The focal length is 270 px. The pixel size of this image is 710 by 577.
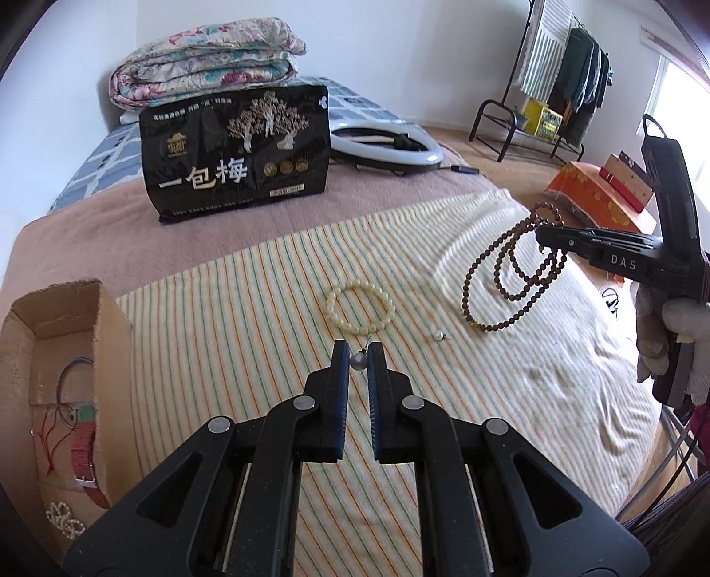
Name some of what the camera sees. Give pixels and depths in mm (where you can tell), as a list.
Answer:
- black snack bag (234,151): 276 mm
- striped blanket (248,337): 212 mm
- clothes rack (558,75)
- folded floral quilt (204,57)
- cardboard box (58,355)
- grey pearl earring (357,361): 131 mm

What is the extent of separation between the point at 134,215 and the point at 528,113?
235.5cm

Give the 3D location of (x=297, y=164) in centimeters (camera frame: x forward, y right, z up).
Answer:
(31.2, -7.2, 14.2)

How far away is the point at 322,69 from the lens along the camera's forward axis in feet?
3.922

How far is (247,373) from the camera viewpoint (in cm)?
19.1

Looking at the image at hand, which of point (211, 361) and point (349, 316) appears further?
point (349, 316)

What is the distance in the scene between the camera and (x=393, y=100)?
4.972 feet

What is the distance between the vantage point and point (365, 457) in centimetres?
16.5

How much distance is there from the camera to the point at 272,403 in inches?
7.07

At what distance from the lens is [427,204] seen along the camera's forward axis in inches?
14.64

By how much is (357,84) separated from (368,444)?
5.735ft

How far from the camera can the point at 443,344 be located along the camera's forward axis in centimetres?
23.4

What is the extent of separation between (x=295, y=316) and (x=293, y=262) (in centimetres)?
6.4

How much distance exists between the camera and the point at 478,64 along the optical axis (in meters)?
1.405

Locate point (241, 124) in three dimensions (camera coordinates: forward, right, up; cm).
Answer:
(26.2, -13.3, 18.1)

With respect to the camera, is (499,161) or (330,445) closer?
(330,445)

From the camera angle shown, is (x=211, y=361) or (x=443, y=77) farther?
(x=443, y=77)

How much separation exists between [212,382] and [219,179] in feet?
0.757
